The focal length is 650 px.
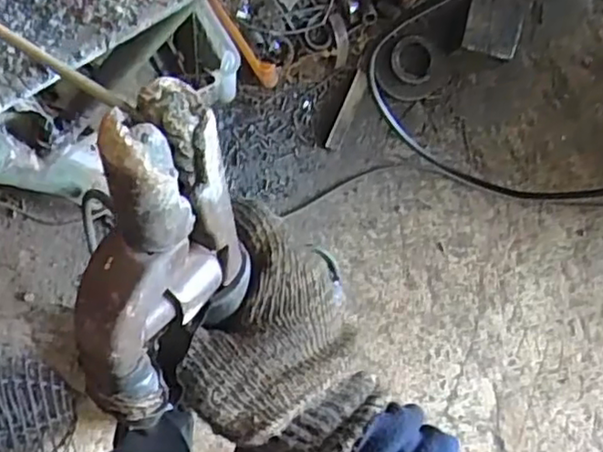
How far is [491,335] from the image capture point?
1.254 metres

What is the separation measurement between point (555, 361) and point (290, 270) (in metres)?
1.112

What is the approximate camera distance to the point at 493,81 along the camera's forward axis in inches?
47.24

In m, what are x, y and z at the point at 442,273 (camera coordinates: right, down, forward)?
(0.268, 0.090, 1.235)

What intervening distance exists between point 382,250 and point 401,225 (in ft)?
0.196

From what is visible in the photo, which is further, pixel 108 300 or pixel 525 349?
pixel 525 349

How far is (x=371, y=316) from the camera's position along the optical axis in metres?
1.225

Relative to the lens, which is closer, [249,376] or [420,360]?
[249,376]

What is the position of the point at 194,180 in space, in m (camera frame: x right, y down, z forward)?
(-0.036, -0.015, 0.220)

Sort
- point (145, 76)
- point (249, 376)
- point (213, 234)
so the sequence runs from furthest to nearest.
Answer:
point (145, 76), point (249, 376), point (213, 234)

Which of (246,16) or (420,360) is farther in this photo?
(420,360)

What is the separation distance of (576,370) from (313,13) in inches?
32.96

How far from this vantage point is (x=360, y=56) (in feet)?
3.814

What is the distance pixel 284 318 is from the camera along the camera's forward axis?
0.295 m

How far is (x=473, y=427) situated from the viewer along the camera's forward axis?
1.252 meters

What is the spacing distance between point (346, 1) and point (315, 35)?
0.082m

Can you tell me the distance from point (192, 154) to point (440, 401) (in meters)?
1.131

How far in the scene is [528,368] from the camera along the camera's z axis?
126.6 cm

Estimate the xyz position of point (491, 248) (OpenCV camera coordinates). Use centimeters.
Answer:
(36.0, 4.3, 123.9)

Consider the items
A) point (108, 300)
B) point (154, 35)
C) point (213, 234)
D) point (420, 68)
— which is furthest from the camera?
point (420, 68)

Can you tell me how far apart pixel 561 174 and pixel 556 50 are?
0.754ft

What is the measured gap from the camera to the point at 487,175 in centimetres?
124.2

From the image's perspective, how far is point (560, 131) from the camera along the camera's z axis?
47.92 inches
